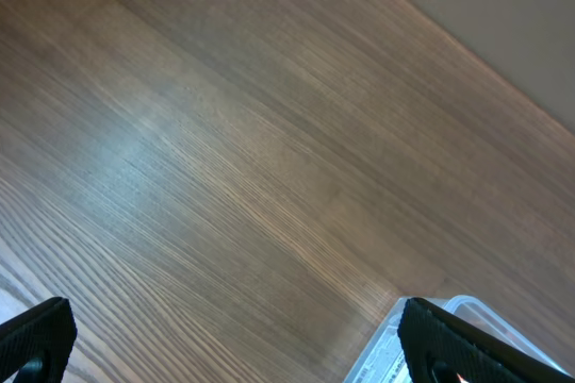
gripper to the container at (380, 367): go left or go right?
The container at (380, 367) lies to the gripper's right.
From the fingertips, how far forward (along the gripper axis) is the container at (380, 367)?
The axial distance from the jaws to the container at (380, 367) is 184 millimeters.
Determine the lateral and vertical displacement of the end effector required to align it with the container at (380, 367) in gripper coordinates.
In the end effector's frame, pointing the fingers straight at the container at (380, 367) calls for a shift of 154 millimeters to the right and 268 millimeters down.
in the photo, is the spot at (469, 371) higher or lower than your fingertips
In the photo, the spot at (469, 371) appears lower than the fingertips.
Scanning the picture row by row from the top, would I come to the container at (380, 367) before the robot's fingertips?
No.
